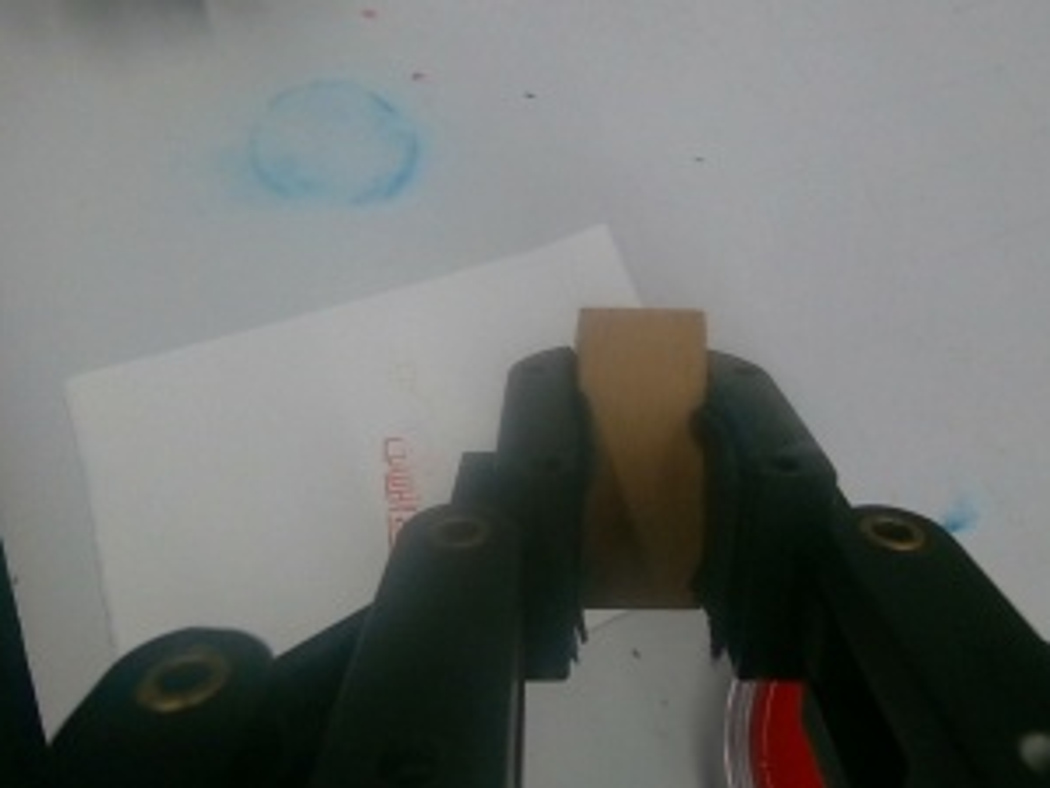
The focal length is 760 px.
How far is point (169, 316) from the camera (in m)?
0.199
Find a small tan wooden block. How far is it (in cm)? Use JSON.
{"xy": [638, 348], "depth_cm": 9.9}
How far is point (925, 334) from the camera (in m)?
0.233
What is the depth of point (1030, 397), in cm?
23.1
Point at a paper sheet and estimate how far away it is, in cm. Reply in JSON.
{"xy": [274, 436], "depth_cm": 19.2}
